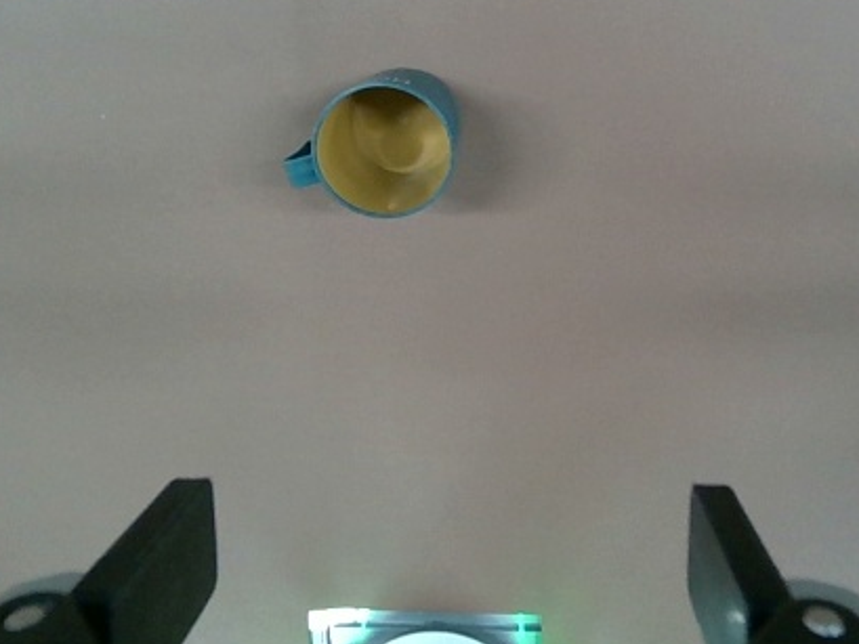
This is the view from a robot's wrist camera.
### How far does the arm still need to advance before the fingertips are even with the cup at (379,152)?
41.1 cm

### how far is the cup at (379,152) off the gripper centerline, left or right?
left: 7.9 cm

### According to the camera on the gripper, do we move up or down to point at the cup at (379,152)?
up

